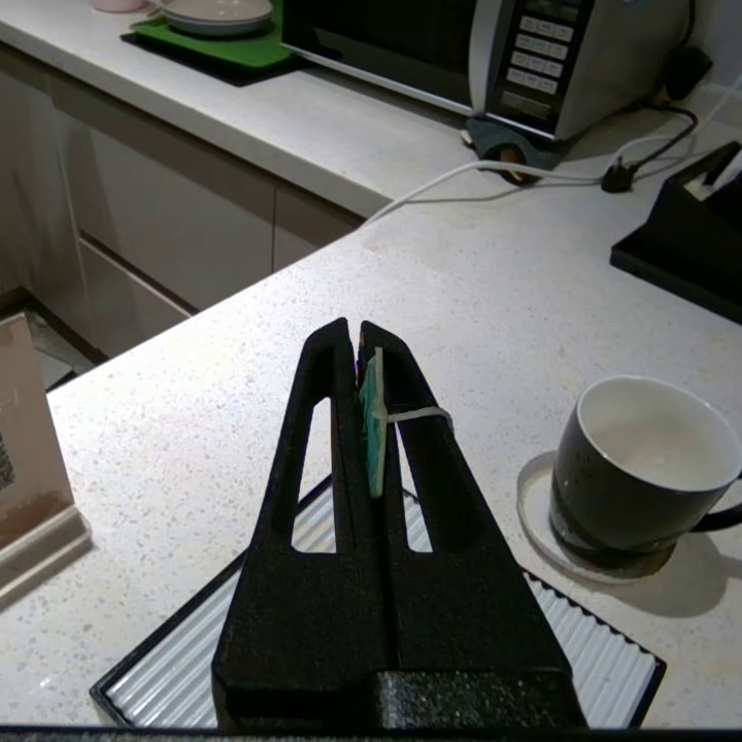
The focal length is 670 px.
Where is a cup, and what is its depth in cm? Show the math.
Location: (650, 457)
Edge pixels: (552, 496), (731, 428)
Apparent size = √((731 - 552)² + (496 - 428)²) = 191 px
Actual size ≈ 10.8 cm
Depth = focal length × actual size / apparent size = 670 × 10.8 / 191 = 37.9 cm
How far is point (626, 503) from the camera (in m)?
0.369
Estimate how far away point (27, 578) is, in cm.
39.4
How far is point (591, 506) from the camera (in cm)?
38.8
